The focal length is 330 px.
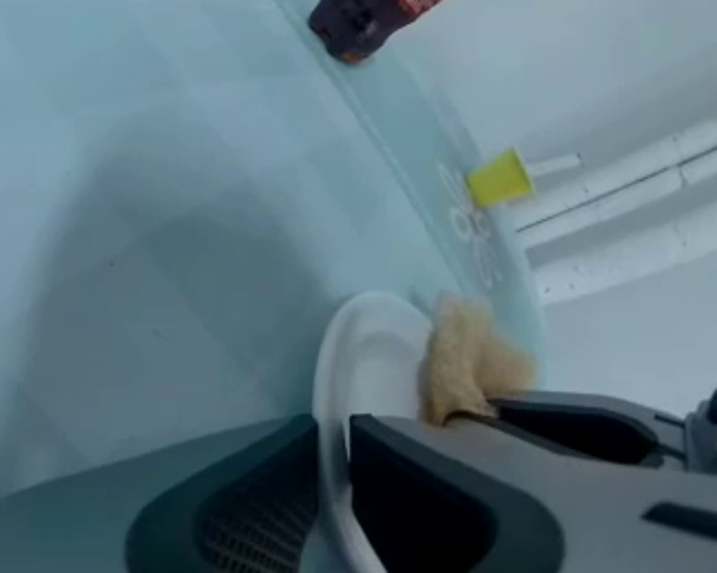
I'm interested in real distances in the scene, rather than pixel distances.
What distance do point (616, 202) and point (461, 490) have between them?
2.568 ft

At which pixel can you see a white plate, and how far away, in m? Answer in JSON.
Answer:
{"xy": [368, 341], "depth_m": 0.143}

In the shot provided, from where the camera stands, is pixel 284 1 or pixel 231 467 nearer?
pixel 231 467

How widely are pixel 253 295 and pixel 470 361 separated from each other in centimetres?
11.3

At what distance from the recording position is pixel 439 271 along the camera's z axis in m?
0.251

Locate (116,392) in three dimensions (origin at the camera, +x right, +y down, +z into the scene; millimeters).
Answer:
(-57, 27, 67)

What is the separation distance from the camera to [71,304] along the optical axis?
6.3cm

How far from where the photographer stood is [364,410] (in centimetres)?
13.6

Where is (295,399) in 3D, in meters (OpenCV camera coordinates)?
(-0.021, 0.039, 0.111)

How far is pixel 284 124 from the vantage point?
0.151 metres

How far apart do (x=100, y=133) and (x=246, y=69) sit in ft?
0.304

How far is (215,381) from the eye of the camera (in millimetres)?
90

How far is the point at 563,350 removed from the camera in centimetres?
76.4

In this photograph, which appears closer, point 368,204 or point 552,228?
point 368,204

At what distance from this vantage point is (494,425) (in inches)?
5.37

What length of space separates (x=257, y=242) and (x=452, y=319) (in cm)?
10.4

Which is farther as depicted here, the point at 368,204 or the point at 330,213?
the point at 368,204

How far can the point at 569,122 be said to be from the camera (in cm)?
82.7
